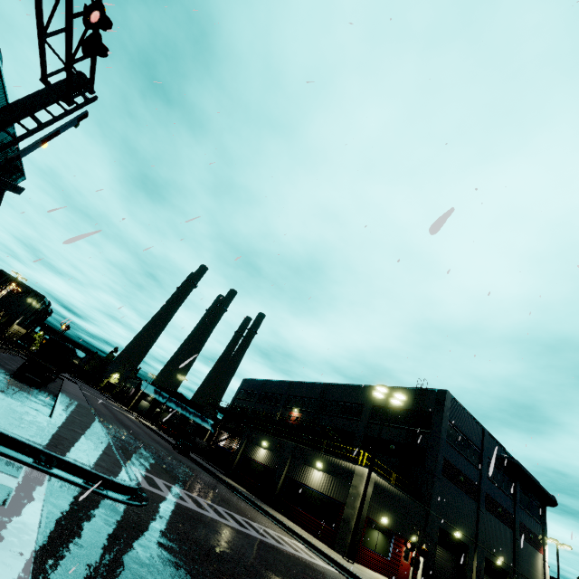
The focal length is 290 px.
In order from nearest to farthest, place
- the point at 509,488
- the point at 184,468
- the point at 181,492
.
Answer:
1. the point at 181,492
2. the point at 184,468
3. the point at 509,488

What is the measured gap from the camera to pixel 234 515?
1334 cm

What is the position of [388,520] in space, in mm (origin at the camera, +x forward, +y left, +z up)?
(19812, -6780, -15819)

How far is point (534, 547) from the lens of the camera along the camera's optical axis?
31.7 metres

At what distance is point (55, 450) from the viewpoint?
7.09 meters

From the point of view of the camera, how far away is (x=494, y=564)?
1070 inches

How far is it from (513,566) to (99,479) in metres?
40.6

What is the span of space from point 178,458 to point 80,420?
1390cm

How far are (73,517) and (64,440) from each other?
4.65 meters

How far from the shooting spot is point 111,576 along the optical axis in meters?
4.00

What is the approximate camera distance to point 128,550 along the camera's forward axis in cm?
496

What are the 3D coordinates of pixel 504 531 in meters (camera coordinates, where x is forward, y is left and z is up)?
(28.69, -21.29, -23.98)

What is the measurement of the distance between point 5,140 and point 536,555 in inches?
2623

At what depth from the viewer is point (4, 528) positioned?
3773 millimetres

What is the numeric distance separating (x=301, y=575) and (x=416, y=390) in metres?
24.2

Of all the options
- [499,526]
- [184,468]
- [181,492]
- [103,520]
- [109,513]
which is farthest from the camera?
[499,526]

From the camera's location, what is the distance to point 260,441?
29.7 m

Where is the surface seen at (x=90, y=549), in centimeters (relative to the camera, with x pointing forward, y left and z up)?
(436, 300, -392)

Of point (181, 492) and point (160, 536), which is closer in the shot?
point (160, 536)

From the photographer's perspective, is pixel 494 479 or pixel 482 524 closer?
pixel 482 524

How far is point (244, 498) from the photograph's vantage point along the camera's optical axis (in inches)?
834

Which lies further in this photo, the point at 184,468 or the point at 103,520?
the point at 184,468

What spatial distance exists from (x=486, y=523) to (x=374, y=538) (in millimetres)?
16112
